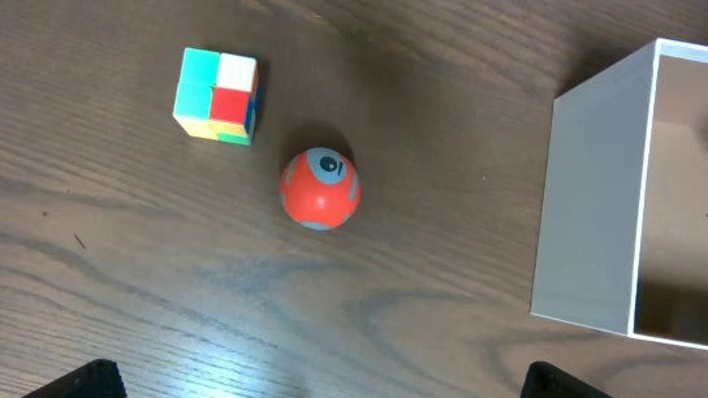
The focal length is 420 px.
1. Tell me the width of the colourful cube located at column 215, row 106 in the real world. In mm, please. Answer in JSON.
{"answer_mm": 53}
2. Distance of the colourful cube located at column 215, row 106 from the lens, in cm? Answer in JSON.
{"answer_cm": 28.8}
